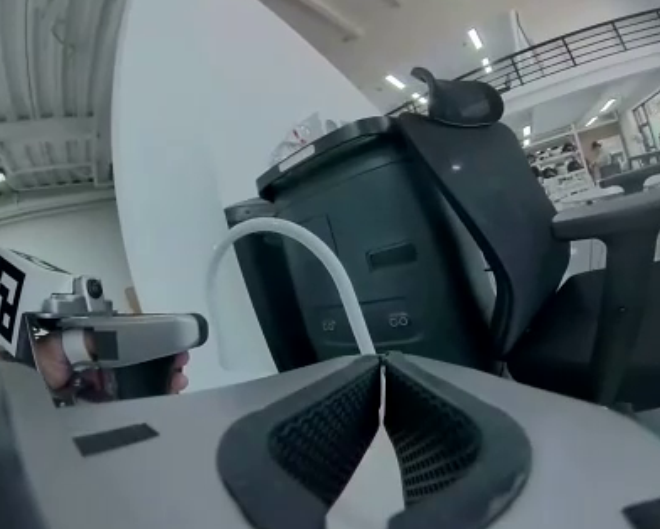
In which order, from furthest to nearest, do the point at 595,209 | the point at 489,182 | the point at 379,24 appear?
the point at 379,24 > the point at 489,182 > the point at 595,209

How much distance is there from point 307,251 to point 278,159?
267 mm

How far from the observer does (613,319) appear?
0.192m

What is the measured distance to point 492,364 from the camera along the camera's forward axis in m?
0.564

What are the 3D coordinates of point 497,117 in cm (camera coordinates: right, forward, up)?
(48.8, 57.1, 43.7)

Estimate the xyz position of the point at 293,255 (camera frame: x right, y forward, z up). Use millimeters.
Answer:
(-109, 777, 27)

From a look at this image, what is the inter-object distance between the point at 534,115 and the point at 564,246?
5.475 metres

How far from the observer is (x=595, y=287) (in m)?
0.445

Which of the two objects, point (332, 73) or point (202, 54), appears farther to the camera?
point (332, 73)

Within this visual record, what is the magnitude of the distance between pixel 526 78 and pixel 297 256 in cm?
587.1

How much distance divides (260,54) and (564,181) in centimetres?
520.3

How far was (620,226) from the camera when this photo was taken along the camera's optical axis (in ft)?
0.484

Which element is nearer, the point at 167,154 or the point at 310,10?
the point at 167,154

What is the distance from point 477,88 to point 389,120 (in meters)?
0.346

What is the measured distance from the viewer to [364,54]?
4791mm

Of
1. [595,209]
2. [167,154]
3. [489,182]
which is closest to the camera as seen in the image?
[595,209]

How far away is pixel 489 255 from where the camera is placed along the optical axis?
0.419 metres

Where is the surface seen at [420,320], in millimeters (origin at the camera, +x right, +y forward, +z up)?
(208, 573, -137)

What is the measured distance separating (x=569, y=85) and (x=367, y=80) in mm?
4484

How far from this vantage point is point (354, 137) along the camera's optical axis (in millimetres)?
500

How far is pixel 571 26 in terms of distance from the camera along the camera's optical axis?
213.5 centimetres

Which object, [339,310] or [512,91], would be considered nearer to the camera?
[339,310]

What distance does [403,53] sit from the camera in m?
4.370
